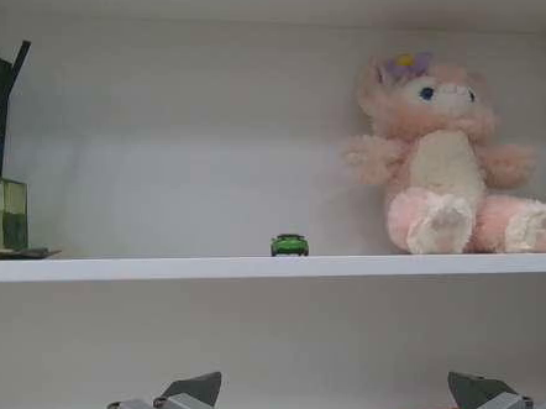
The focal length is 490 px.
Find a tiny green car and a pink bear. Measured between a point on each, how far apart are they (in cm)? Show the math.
Tiny green car: pixel (289, 245), depth ≈ 51.1 cm
Pink bear: pixel (449, 157), depth ≈ 58.1 cm
Offset in the image plane ≈ 21.7 cm
Depth offset = 58.1 - 51.1 = 7.0 cm
Straight-line distance = sqrt(offset in the image plane^2 + depth offset^2) = sqrt(21.7^2 + 7.0^2) = 22.8 cm
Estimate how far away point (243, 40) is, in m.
0.67
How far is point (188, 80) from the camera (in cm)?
66.1
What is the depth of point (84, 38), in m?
0.64
